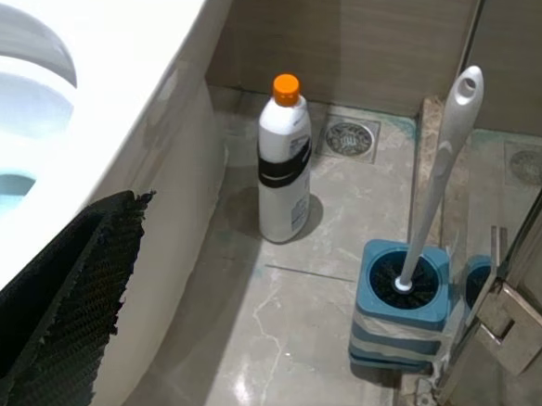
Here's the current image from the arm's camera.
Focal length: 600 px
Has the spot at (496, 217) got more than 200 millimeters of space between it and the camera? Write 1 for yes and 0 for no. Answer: 1
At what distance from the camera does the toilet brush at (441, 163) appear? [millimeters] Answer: 491 millimeters
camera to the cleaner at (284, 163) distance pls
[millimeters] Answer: 756 millimeters
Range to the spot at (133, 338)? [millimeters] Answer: 685 millimeters
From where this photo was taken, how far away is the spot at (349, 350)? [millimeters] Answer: 708 millimeters
